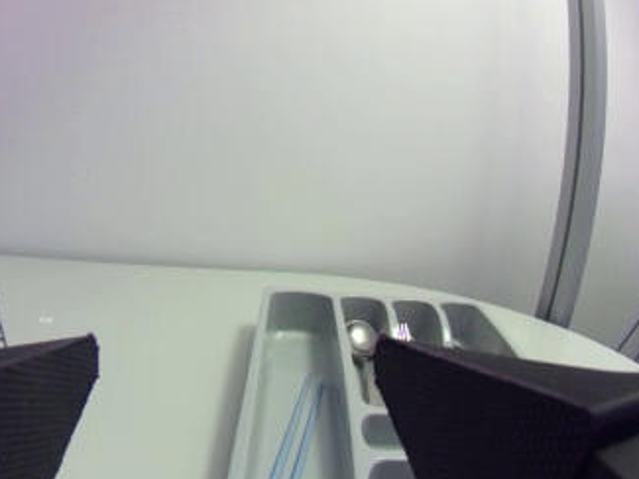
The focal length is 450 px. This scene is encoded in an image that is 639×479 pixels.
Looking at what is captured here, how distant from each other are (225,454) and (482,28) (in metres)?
0.85

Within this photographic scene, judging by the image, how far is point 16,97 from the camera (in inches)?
25.66

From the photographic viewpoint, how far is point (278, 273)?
80.5 cm

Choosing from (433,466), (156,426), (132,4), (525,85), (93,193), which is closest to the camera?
(433,466)

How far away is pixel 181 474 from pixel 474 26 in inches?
34.53

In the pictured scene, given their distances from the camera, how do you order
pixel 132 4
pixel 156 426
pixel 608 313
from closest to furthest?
1. pixel 156 426
2. pixel 132 4
3. pixel 608 313

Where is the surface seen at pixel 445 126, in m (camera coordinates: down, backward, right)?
(-0.214, -0.822, 0.247)

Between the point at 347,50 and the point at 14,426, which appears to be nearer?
the point at 14,426

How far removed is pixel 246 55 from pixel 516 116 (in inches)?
21.80

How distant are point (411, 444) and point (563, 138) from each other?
3.249 ft

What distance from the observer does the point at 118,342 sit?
475mm

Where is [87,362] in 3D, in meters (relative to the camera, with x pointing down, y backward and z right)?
(0.027, -0.084, -0.049)

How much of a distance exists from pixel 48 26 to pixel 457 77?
2.538 feet

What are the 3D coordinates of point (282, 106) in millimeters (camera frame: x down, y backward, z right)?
(-232, -757, -61)

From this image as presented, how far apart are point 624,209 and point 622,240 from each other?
0.08 m

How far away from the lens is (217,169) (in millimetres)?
764

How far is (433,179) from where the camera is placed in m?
0.84

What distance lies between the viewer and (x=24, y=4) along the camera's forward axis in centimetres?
60.8

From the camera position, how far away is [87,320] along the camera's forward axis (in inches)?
20.11

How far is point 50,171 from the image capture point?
70.2 centimetres

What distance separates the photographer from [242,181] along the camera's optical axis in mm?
778

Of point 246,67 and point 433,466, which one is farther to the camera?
point 246,67

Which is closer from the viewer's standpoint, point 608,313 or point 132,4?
point 132,4
